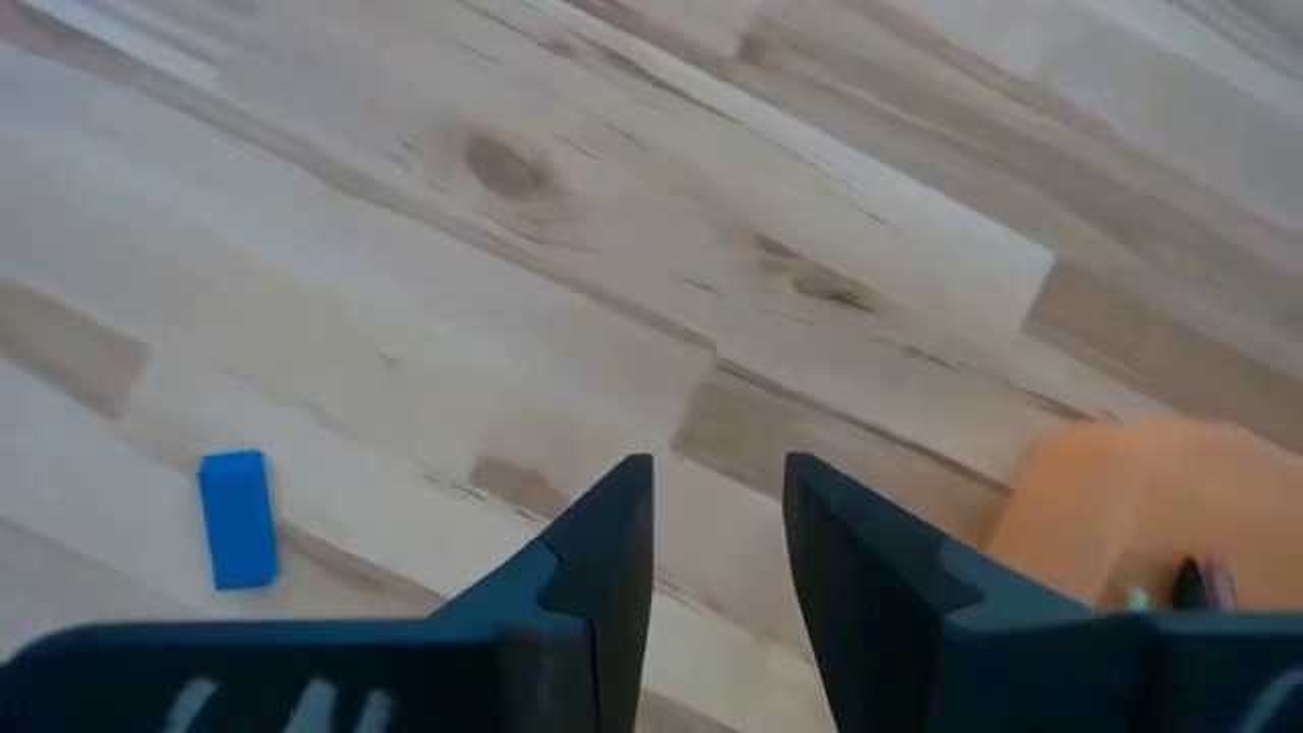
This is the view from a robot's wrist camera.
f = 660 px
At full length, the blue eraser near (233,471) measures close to 2.0 inches.
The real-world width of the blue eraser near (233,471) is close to 0.9 inches.
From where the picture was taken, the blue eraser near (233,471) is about 9.5 inches away.
